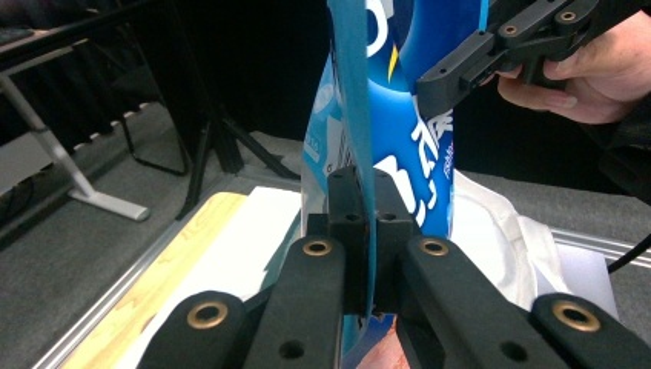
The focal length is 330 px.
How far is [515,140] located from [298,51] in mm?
855

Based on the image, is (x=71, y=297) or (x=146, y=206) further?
(x=146, y=206)

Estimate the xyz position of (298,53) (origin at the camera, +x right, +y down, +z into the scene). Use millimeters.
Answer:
(-106, -517, 1305)

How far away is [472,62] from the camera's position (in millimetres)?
146

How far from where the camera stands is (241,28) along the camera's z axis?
1.296m

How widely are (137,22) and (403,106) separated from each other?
133.6 centimetres

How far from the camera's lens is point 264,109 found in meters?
1.540

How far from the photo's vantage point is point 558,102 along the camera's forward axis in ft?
0.694

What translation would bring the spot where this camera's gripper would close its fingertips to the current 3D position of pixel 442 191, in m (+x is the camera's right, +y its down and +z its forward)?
(0.046, -0.004, 0.043)

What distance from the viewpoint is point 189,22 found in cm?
120.0

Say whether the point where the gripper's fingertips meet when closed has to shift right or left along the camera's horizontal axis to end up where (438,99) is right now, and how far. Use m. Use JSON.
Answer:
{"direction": "right", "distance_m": 0.041}

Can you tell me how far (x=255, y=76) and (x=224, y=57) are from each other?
0.145 metres

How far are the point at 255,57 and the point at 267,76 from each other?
0.287ft

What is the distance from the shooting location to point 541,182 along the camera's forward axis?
4.007ft

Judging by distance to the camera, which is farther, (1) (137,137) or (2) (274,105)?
(1) (137,137)

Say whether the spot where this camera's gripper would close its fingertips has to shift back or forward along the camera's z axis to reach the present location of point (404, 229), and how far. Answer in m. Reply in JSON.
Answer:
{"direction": "back", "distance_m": 0.034}

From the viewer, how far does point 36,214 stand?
1.568m

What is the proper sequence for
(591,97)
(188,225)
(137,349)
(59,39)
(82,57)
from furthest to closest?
(82,57), (59,39), (188,225), (137,349), (591,97)

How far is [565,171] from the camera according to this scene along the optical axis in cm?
116.8

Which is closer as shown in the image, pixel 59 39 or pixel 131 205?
pixel 59 39

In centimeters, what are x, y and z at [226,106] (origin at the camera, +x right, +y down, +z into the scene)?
(-43.8, -34.4, 146.8)

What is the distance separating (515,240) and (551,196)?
1.203 metres

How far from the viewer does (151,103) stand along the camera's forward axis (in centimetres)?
234.3

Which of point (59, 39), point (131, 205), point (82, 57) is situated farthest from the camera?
point (82, 57)

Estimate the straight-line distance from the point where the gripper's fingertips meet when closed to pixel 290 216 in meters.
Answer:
0.417

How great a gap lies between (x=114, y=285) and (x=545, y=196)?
1686mm

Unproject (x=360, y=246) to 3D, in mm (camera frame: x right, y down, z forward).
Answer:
(8, 15, 80)
